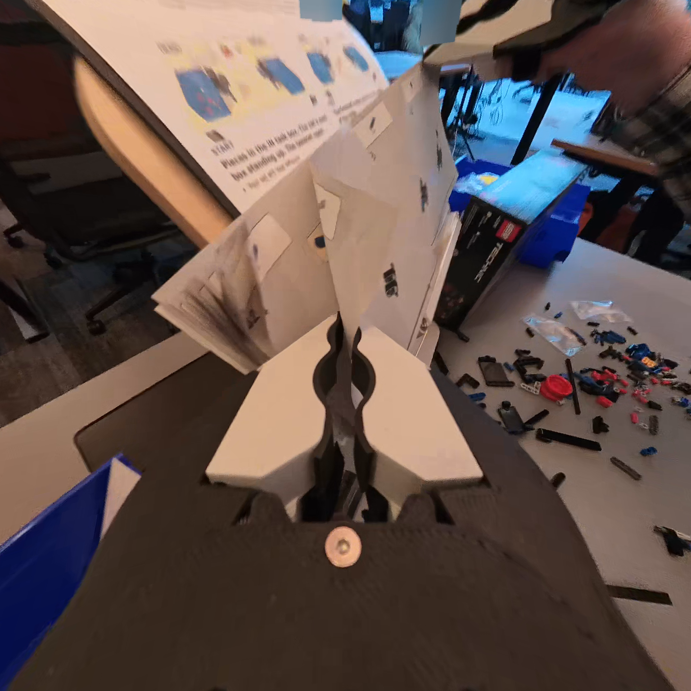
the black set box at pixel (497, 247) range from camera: 346 mm
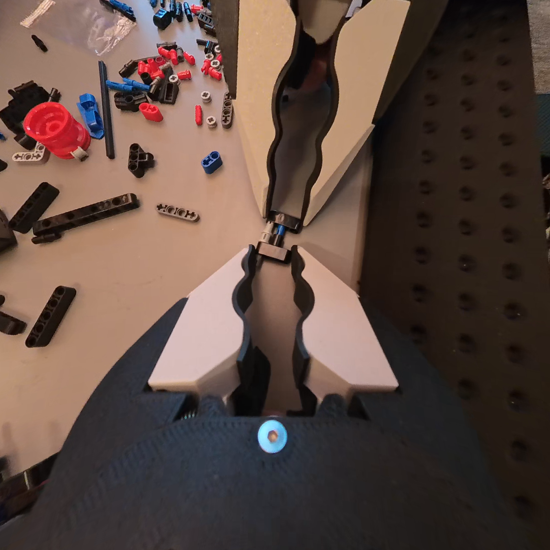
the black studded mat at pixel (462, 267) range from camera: 128 mm
